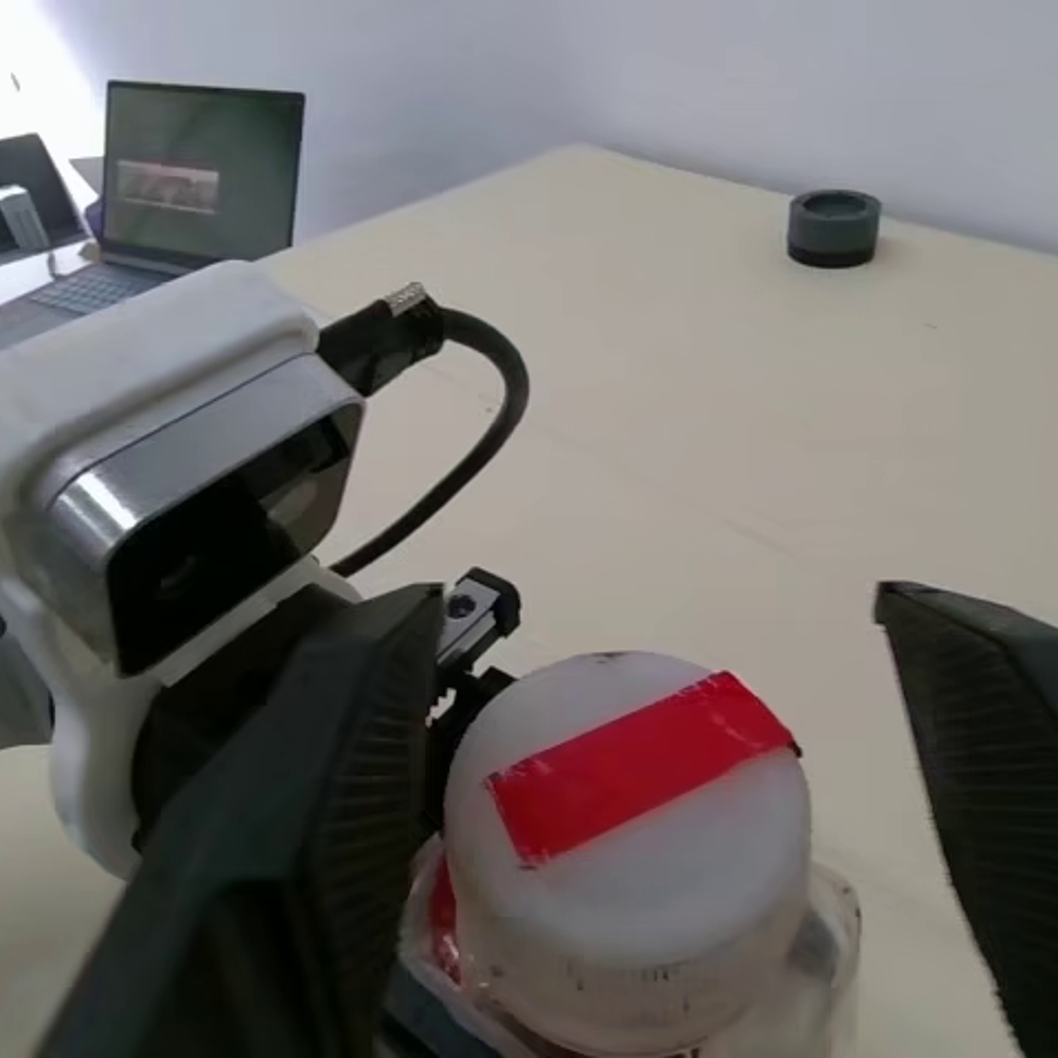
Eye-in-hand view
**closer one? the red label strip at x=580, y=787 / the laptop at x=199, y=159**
the red label strip

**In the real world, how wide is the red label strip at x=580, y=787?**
It's about 0.4 inches across.

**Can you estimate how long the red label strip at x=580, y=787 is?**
Roughly 1.4 inches at its longest.

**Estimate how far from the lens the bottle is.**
Roughly 3.6 inches.

